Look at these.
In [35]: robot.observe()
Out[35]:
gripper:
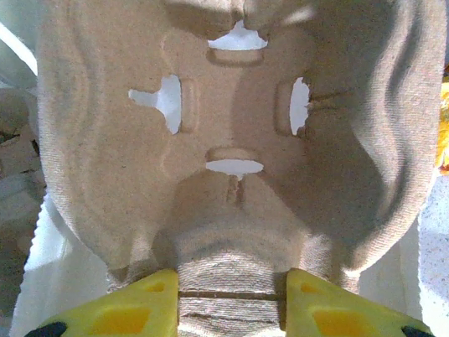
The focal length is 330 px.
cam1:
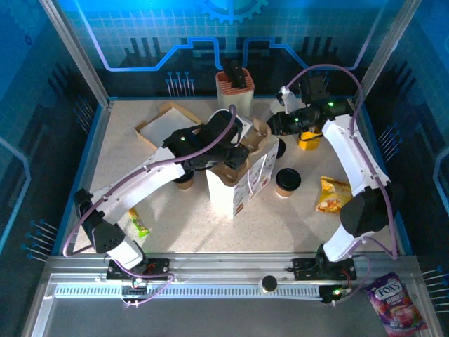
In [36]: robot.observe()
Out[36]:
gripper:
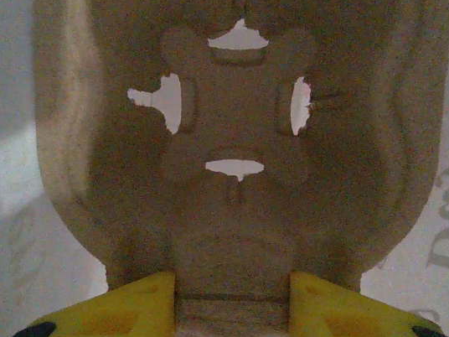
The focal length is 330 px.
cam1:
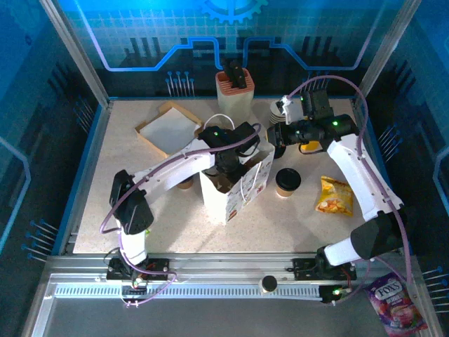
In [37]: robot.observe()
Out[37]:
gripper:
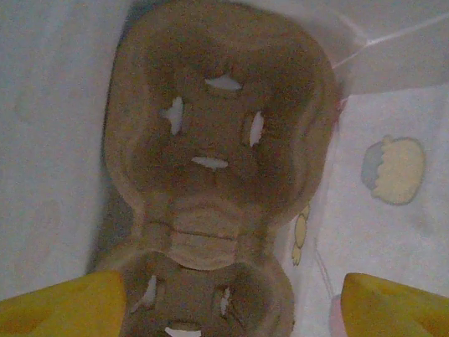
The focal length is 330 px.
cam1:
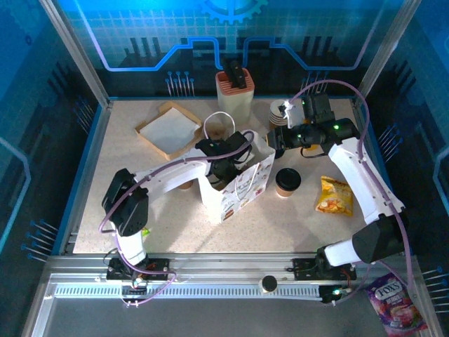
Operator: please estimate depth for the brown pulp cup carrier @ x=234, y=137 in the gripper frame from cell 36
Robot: about 112 mm
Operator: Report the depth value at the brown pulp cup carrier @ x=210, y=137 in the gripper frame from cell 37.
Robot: about 193 mm
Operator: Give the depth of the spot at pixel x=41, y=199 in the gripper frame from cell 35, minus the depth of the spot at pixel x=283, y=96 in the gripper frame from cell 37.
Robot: 108 mm
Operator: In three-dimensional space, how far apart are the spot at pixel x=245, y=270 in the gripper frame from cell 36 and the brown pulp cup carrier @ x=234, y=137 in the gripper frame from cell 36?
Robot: about 46 mm
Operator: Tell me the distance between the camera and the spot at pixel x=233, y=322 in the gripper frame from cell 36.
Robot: about 83 mm
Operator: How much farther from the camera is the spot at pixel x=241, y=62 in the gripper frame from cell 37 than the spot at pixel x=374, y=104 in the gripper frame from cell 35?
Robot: 91 mm
